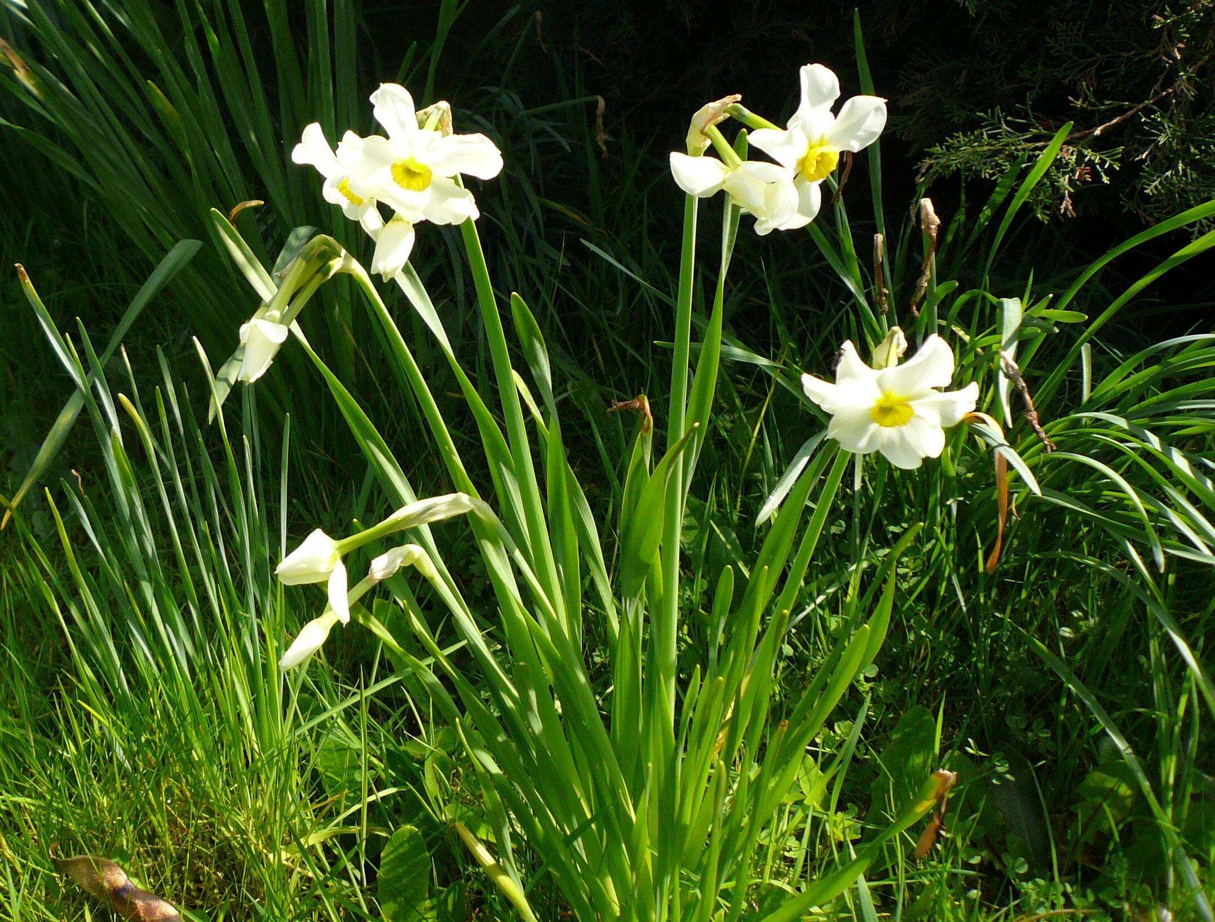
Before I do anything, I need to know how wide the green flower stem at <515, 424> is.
Approximately 0.005 m.

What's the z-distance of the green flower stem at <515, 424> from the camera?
Approximately 0.480 m.

